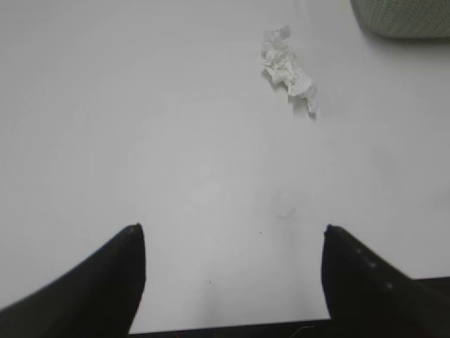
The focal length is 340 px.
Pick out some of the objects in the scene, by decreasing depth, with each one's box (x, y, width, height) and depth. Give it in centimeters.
1. crumpled white tissue: [262, 25, 57, 90], 35.2 cm
2. gray woven basket: [352, 0, 98, 38], 32.3 cm

